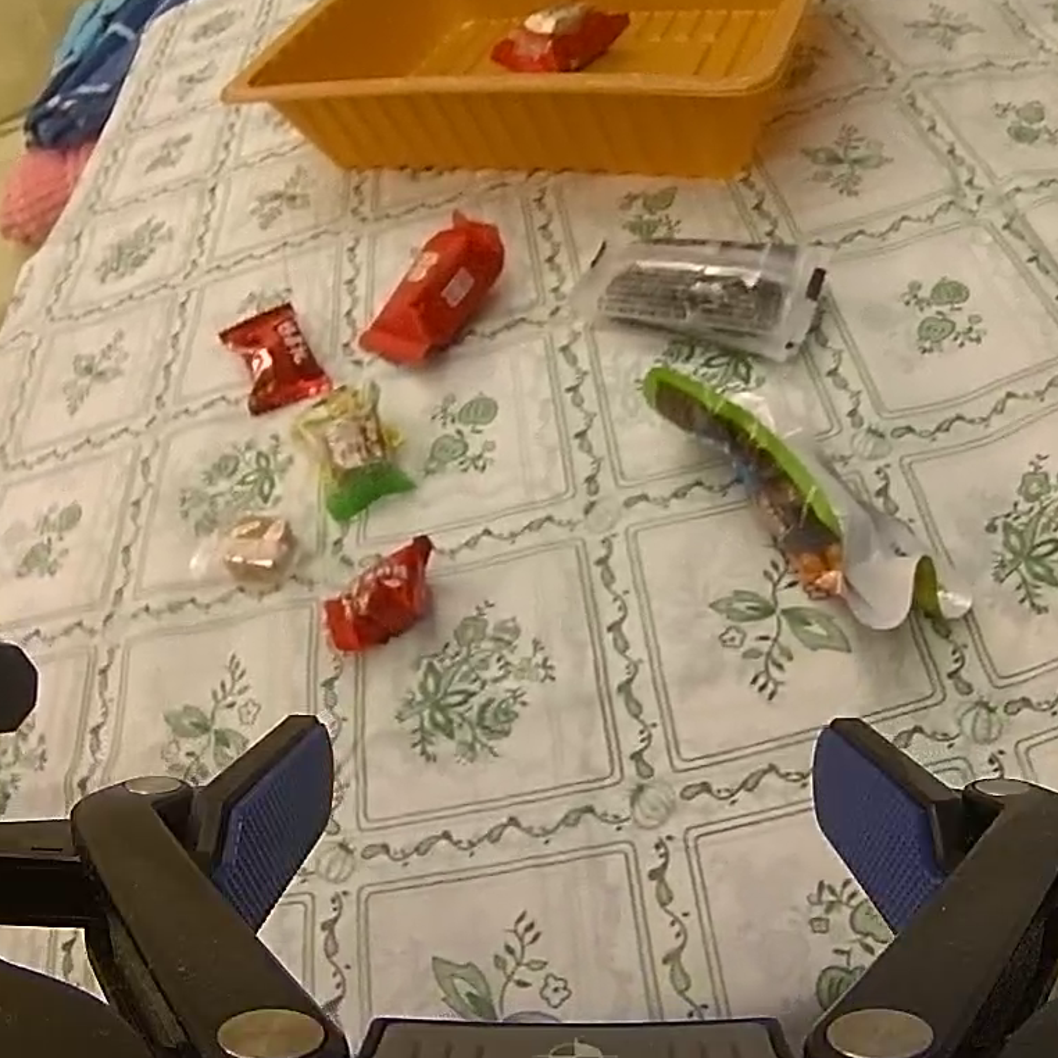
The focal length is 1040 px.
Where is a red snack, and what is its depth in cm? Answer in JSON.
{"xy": [456, 268], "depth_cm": 38.6}
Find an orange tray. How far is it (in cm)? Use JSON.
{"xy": [696, 31], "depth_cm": 51.9}
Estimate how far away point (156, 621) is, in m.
0.34
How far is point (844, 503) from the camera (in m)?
0.28
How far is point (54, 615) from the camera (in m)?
0.35
